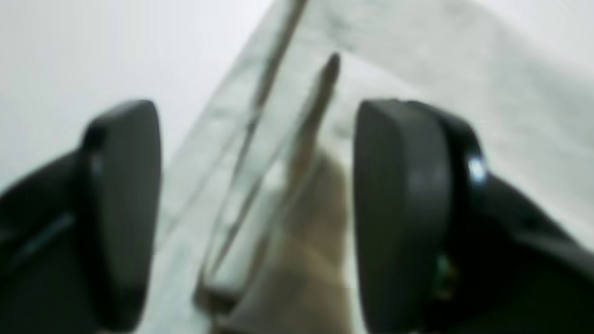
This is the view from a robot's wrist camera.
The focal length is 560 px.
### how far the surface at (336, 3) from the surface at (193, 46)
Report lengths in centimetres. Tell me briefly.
Approximately 4.2 centimeters.

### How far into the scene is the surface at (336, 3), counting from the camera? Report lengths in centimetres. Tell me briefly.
About 15.7 centimeters.

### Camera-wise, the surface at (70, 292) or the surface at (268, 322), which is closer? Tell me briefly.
The surface at (70, 292) is in front.

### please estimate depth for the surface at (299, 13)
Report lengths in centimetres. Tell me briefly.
The depth is 15.7 centimeters.

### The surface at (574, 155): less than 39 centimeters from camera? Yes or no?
Yes

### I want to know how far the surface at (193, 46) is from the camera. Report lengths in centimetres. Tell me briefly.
About 15.3 centimeters.

